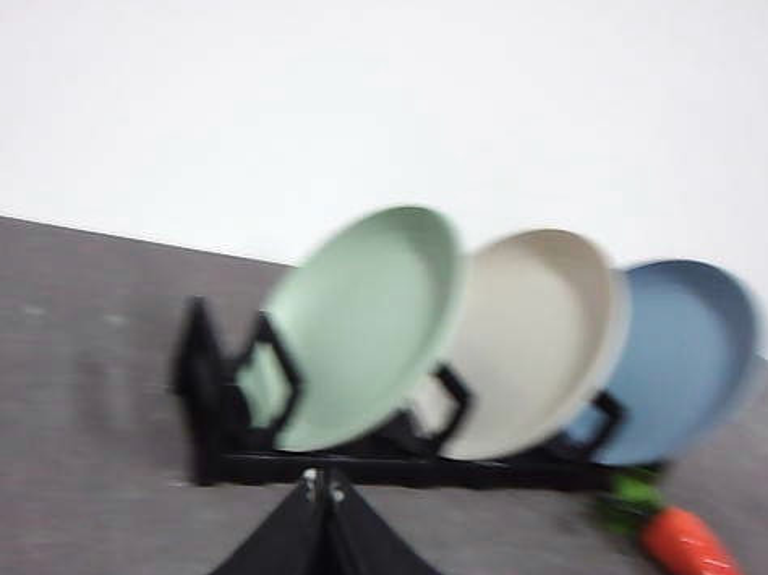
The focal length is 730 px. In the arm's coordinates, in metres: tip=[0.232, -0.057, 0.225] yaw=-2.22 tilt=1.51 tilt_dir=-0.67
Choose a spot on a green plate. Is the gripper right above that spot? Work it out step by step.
Green plate: pixel (368, 323)
Where the gripper would land: below the picture
Gap right in the picture ≈ 0.068 m
Gap up in the picture ≈ 0.389 m
Picture right, in the arm's axes = (cos(yaw), sin(yaw)) = (cos(-2.22), sin(-2.22)) = (-0.605, -0.797)
Picture up, in the arm's axes = (-sin(yaw), cos(yaw)) = (0.797, -0.605)
Move = gap right × picture right + gap up × picture up = 0.068 × (-0.605, -0.797) + 0.389 × (0.797, -0.605) = (0.269, -0.290) m
Goal = tip + move = (0.232, -0.057) + (0.269, -0.290) = (0.501, -0.347) m
Length of the move = √(0.269² + (-0.290)²) = 0.396 m
Lined up (within 0.02 m)? 0.396 ≥ 0.02, so no
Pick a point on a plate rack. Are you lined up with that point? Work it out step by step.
Plate rack: pixel (263, 468)
Where the gripper would land: below the picture
Gap right in the picture ≈ 0.017 m
Gap up in the picture ≈ 0.310 m
Picture right, in the arm's axes = (cos(yaw), sin(yaw)) = (cos(-2.22), sin(-2.22)) = (-0.605, -0.797)
Picture up, in the arm's axes = (-sin(yaw), cos(yaw)) = (0.797, -0.605)
Move = gap right × picture right + gap up × picture up = 0.017 × (-0.605, -0.797) + 0.310 × (0.797, -0.605) = (0.237, -0.201) m
Goal = tip + move = (0.232, -0.057) + (0.237, -0.201) = (0.469, -0.258) m
Length of the move = √(0.237² + (-0.201)²) = 0.311 m
Lined up (within 0.02 m)? 0.311 ≥ 0.02, so no
